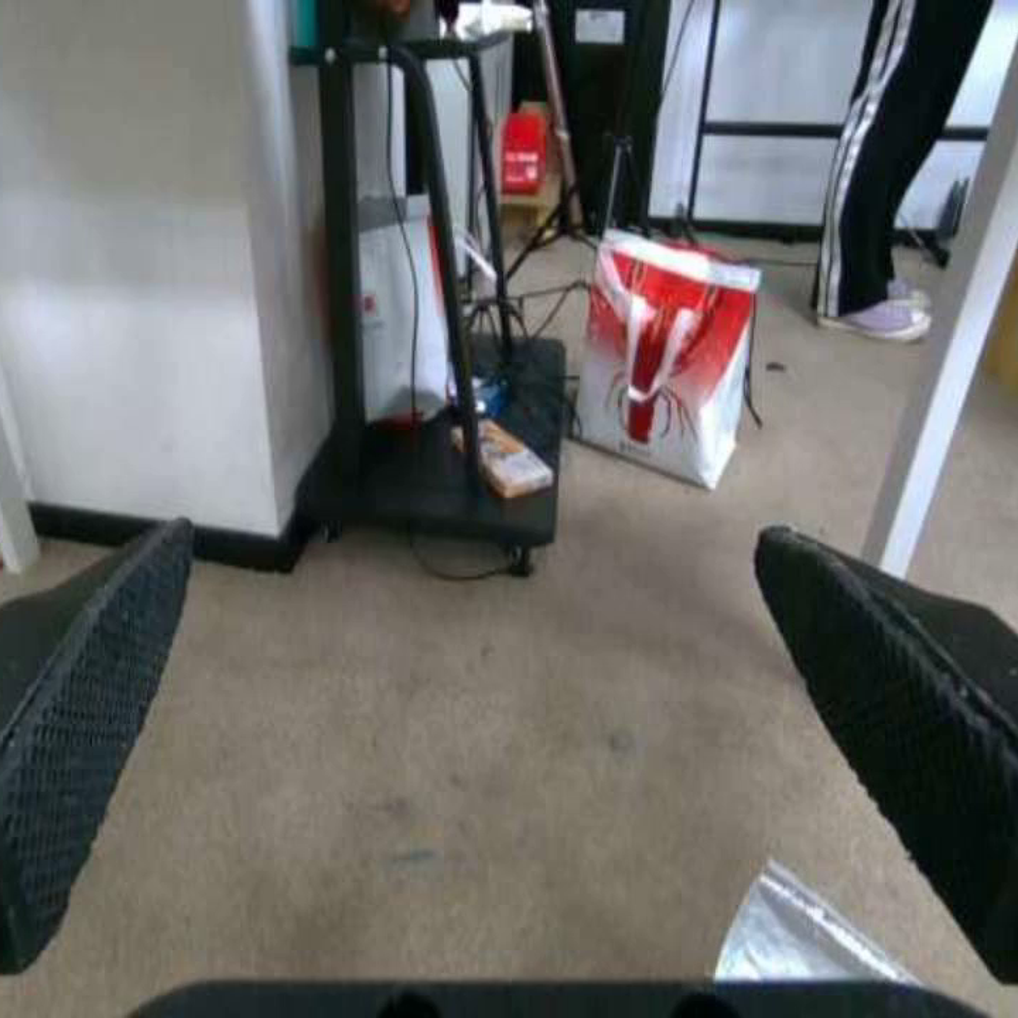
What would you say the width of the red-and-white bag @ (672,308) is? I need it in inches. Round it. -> Probably around 11 inches.
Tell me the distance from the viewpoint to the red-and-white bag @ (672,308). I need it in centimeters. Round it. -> Depth: 120 centimeters.
